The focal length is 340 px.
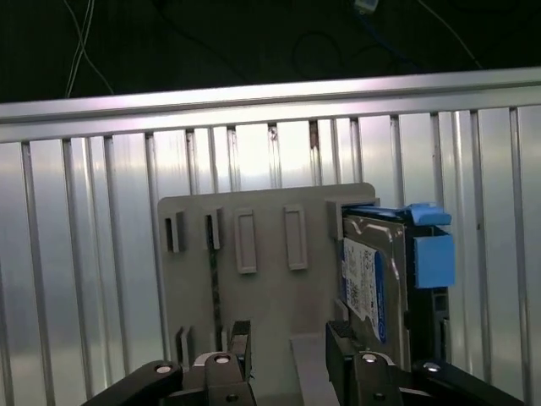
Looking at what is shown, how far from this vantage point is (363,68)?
3.798 ft

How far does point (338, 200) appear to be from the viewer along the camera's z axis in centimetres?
30.6

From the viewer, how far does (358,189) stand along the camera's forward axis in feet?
1.060

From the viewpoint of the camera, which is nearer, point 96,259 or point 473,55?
point 96,259

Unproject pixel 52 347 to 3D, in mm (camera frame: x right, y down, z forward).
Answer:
(-213, 139, 327)

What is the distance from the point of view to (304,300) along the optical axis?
32.1cm

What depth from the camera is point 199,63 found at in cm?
114.9

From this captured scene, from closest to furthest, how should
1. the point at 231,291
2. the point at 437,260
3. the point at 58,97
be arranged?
the point at 437,260
the point at 231,291
the point at 58,97

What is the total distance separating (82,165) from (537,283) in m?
0.466

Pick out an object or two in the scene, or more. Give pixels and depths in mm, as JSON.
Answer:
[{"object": "grey fixture", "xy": [254, 288], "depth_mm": 321}, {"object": "disk", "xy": [372, 271], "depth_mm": 222}]

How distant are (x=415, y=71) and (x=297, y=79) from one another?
1.354 feet

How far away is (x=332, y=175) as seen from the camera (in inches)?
12.90

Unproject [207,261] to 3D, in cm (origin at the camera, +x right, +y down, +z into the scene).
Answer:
(-5.8, 5.2, 32.0)

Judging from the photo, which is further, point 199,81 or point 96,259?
point 199,81

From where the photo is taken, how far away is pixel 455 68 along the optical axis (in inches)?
45.90

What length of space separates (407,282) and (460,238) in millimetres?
201

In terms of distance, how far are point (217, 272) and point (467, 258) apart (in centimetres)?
24.9

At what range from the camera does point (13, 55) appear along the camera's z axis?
1142 mm
